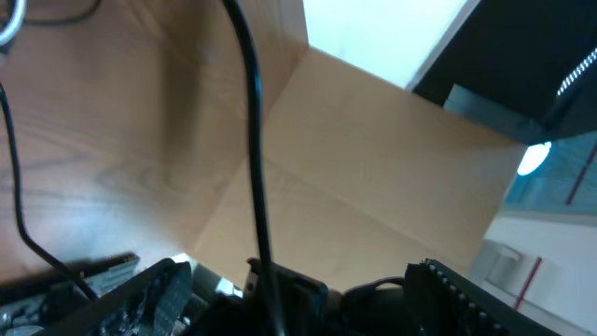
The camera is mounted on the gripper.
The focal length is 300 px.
Camera-to-pixel [98, 294] range (centimeters)? 54.9 cm
Estimate the camera's range to pixel [448, 148]. Give it in centimeters. 92.4 cm
How much distance lies between pixel [101, 315] and pixel [423, 210], point to point (centimeters)? 95.5 cm
Please tell me the depth of pixel [423, 210] as seen from the camera. Give it in centimeters. 91.6 cm
Could you tell me how far apart pixel [161, 173] and pixel [370, 15] really are (centimeters)? 58.7 cm
What is the distance between the camera and pixel [370, 15] (centimeters)? 71.2 cm
